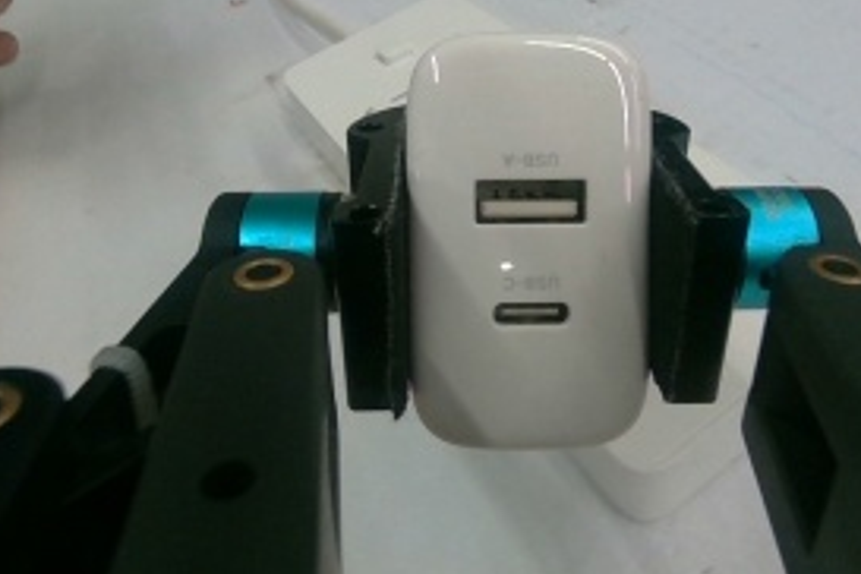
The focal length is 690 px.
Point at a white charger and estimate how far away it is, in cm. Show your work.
Pixel: (528, 118)
Opposite edges: (529, 36), (529, 446)
Size in pixels = 446 - 36 = 410 px
Real size ≈ 5.8 cm
Depth = focal length * real size / size in pixels = 690 * 5.8 / 410 = 9.8 cm
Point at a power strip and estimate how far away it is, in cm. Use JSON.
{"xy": [660, 462], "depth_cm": 14.9}
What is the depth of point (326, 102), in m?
0.264
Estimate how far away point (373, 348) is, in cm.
8.8
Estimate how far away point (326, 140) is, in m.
0.260
